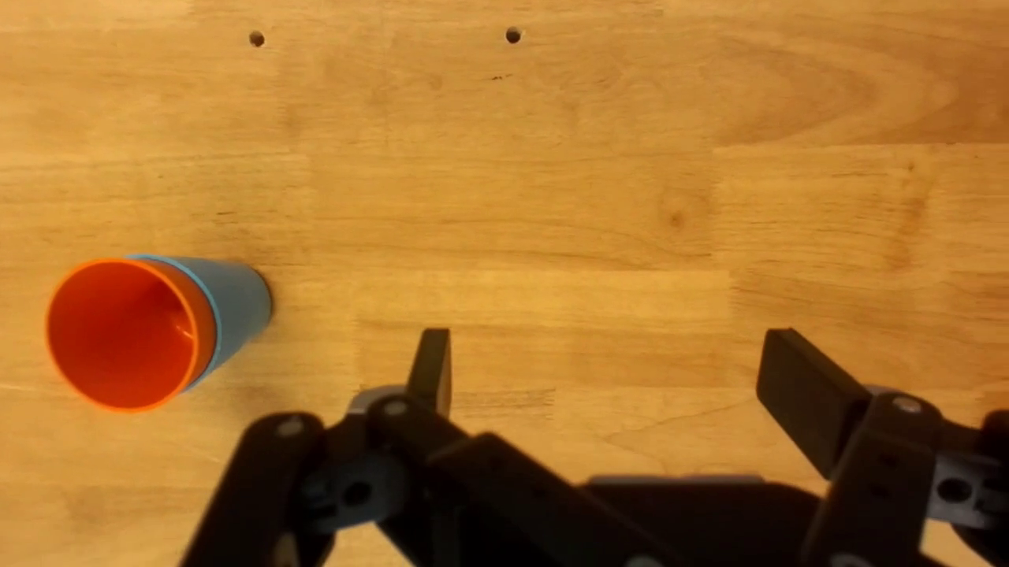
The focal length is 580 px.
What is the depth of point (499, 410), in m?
0.383
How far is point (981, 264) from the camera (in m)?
0.348
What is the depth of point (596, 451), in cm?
38.2
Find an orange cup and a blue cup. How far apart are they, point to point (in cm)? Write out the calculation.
Orange cup: at (123, 335), depth ≈ 33.4 cm
Blue cup: at (237, 298), depth ≈ 33.0 cm
Offset in the image plane ≈ 7.1 cm
Depth offset = 33.4 − 33.0 = 0.4 cm
Total distance = √(offset in the image plane² + depth offset²) = √(7.1² + 0.4²) = 7.1 cm
